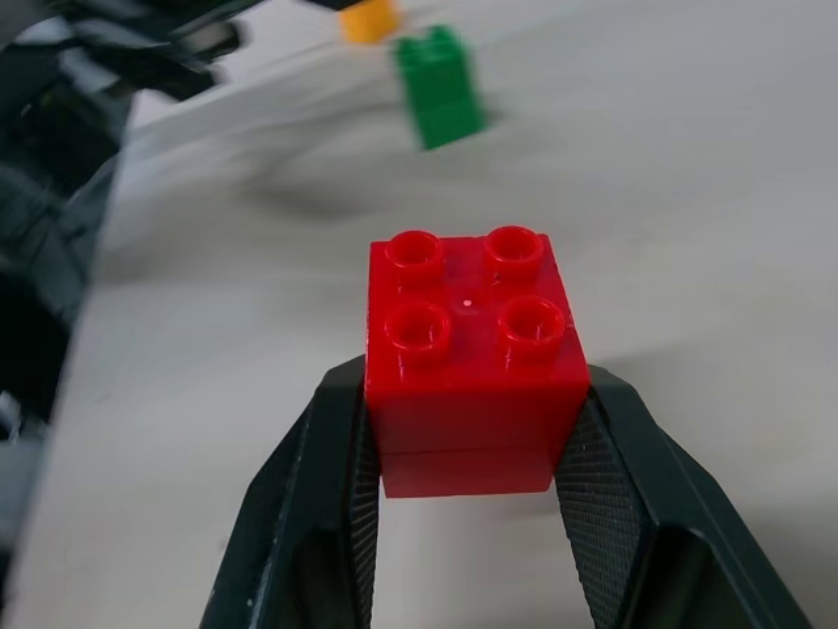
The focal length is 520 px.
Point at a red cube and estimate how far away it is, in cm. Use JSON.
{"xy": [475, 380], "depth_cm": 7.0}
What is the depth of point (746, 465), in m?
0.101
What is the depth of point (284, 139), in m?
0.273
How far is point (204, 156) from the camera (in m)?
0.288
